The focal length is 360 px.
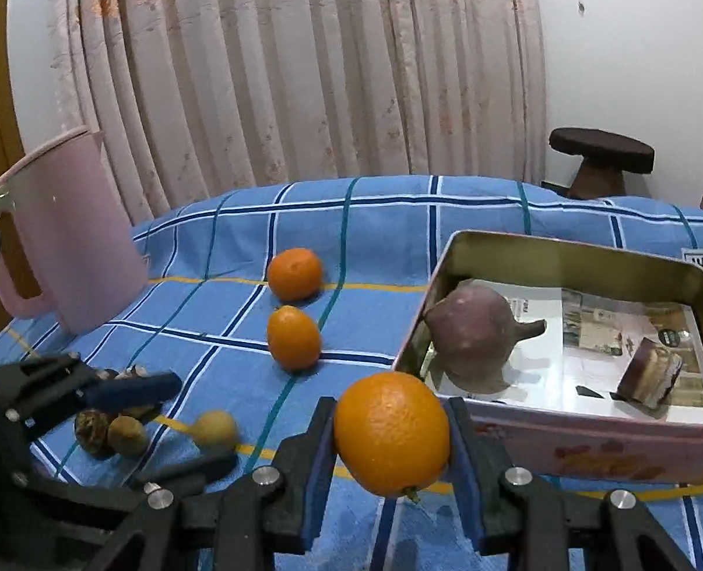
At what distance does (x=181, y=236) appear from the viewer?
396 mm

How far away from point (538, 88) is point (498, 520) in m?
2.436

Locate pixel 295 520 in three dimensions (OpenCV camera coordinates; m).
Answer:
(-0.013, 0.049, 0.063)

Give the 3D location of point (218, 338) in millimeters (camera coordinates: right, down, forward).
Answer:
(-106, 41, 269)

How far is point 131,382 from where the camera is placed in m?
0.162

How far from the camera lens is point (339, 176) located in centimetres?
126.4

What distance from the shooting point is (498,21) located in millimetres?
1410

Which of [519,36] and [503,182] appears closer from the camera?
[503,182]

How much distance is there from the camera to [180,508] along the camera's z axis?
0.063m

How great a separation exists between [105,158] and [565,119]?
244.3 cm

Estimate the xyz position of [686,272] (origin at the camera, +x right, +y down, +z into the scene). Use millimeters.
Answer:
(239, -16, 173)

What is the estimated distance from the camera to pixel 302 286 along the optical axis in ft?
0.931

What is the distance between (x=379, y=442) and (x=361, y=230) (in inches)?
9.22

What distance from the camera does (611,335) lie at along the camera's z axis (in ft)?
0.628

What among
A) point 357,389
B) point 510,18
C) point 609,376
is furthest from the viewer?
point 510,18

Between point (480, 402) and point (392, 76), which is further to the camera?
point (392, 76)

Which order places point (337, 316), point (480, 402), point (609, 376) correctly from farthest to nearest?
point (337, 316) → point (609, 376) → point (480, 402)

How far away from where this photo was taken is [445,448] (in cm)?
9.1

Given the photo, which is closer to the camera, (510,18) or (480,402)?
(480,402)

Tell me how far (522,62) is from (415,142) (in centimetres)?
107.3

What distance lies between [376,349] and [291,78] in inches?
43.10

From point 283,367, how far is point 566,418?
0.173 metres

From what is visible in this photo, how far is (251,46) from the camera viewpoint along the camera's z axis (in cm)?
88.8
